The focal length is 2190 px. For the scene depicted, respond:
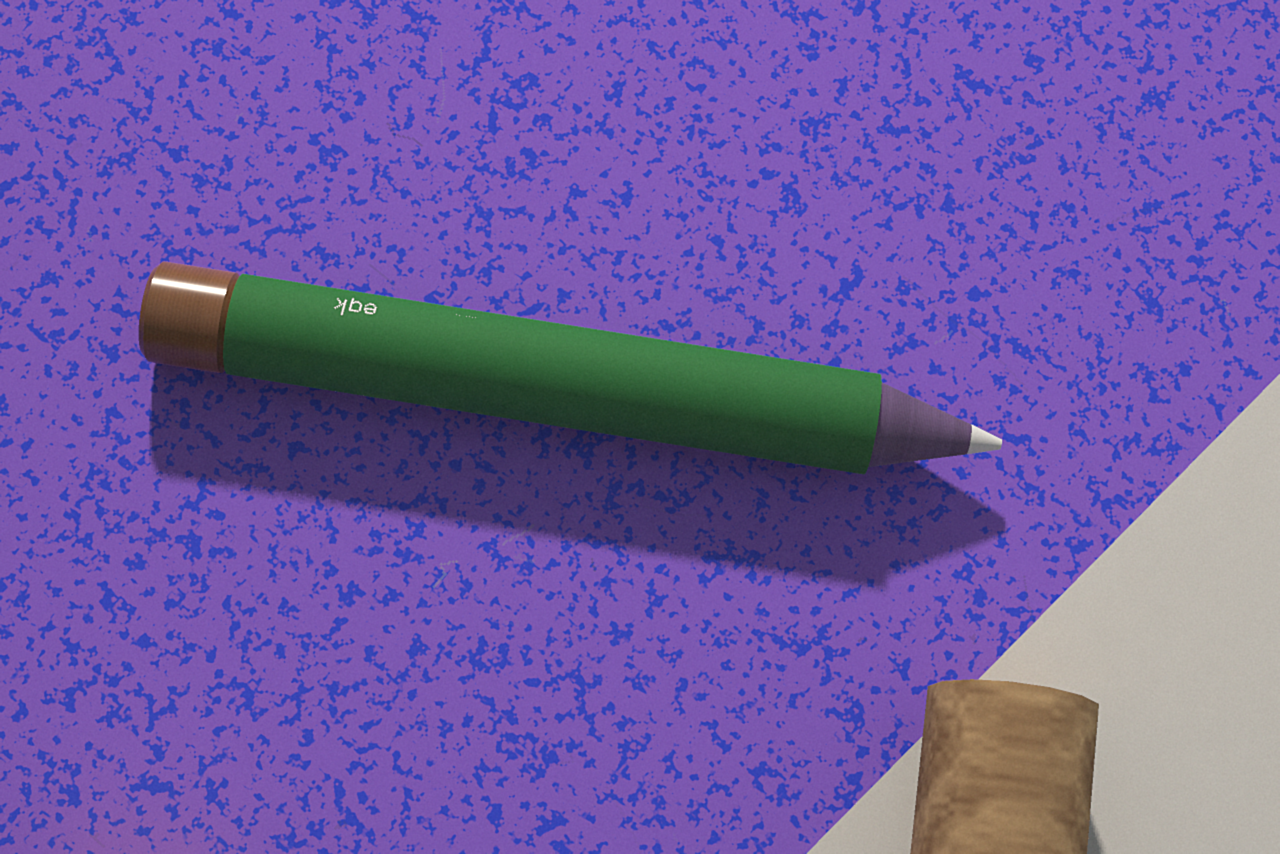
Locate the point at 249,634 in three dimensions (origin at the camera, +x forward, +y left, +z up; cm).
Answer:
(32.9, 5.9, -3.1)

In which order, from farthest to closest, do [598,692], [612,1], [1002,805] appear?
[612,1], [598,692], [1002,805]

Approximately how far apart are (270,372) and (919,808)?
0.379ft

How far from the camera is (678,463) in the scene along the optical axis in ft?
1.113

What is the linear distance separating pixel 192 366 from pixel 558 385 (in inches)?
2.20

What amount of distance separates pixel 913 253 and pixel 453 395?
0.079m

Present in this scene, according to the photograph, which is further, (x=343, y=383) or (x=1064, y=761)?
(x=343, y=383)

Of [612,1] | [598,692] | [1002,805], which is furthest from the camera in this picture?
[612,1]

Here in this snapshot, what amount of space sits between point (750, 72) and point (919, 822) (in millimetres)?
126

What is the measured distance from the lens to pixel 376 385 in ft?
1.080

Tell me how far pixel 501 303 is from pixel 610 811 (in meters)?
0.081

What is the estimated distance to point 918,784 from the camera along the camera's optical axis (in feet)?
1.026

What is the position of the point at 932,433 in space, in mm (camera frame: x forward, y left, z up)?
(330, -44, -1)

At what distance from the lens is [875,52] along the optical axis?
360 mm

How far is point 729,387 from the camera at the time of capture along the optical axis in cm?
32.7

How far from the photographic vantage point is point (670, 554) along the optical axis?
0.335m

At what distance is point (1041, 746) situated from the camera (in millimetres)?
303

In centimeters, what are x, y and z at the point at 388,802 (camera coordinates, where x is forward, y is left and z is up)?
(32.3, 3.7, -5.5)

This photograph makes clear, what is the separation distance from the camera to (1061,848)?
301mm

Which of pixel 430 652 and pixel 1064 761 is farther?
pixel 430 652

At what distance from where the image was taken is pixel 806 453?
0.329 meters

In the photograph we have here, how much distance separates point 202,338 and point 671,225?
77 mm

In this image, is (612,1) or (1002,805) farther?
(612,1)
